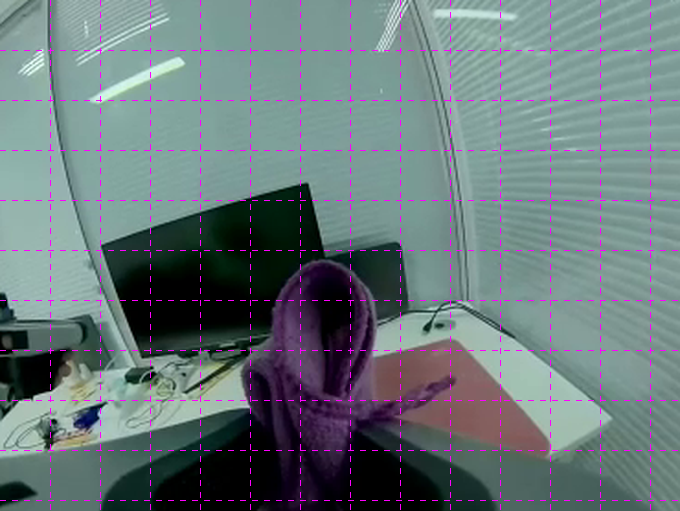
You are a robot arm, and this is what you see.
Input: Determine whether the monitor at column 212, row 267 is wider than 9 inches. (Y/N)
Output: Y
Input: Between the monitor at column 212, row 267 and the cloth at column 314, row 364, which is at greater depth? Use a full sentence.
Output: Of the monitor at column 212, row 267 and the cloth at column 314, row 364, the more remote from the camera is the monitor.
